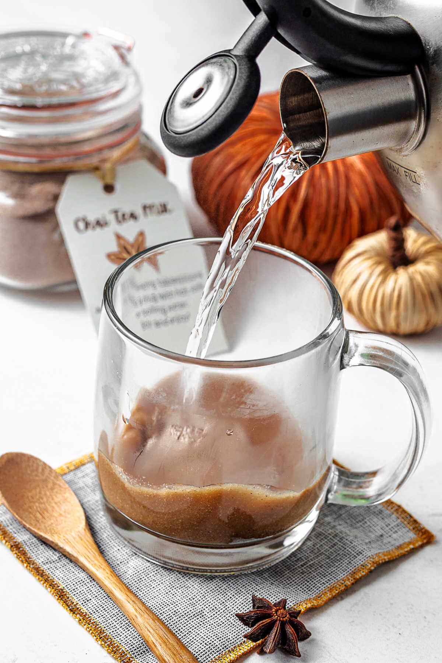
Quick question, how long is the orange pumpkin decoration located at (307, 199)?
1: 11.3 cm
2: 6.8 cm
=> 1: 11.3 cm
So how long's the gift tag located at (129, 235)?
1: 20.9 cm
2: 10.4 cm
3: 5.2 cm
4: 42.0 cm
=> 2: 10.4 cm
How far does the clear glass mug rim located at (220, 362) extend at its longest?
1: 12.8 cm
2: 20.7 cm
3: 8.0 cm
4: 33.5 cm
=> 3: 8.0 cm
